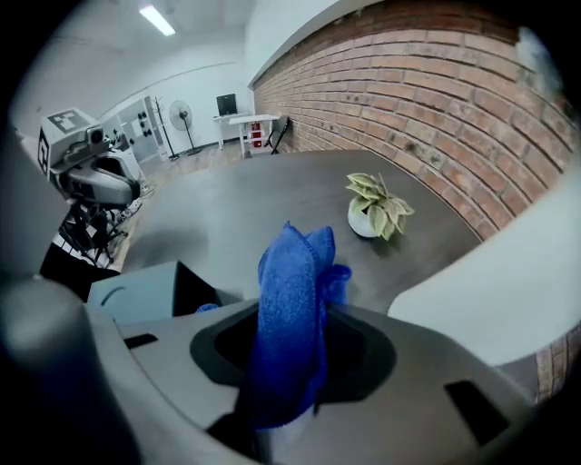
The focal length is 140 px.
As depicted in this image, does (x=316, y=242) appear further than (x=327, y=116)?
No

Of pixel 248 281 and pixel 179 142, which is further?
pixel 179 142

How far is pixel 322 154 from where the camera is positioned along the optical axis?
1.390 feet

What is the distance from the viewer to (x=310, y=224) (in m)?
0.21

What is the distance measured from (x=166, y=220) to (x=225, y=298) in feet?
0.72

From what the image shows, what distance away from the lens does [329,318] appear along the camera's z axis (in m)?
0.08

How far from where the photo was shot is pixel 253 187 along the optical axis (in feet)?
0.93

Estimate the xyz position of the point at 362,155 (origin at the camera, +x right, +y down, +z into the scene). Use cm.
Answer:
(26.4, -29.3, 44.9)

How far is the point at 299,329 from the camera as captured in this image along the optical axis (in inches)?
2.75

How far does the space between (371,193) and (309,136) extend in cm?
105.8

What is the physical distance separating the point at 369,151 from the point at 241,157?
255.7 centimetres

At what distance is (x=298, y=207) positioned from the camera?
0.24 metres

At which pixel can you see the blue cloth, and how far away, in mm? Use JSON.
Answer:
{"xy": [292, 282], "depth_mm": 86}

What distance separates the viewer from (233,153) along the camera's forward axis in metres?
2.60

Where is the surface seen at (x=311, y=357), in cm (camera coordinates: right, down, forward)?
(1.1, 7.6, 6.6)

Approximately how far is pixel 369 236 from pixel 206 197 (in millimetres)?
320

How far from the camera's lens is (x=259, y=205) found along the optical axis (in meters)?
0.24

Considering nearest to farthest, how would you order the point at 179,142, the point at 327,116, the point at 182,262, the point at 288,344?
the point at 288,344 → the point at 182,262 → the point at 327,116 → the point at 179,142
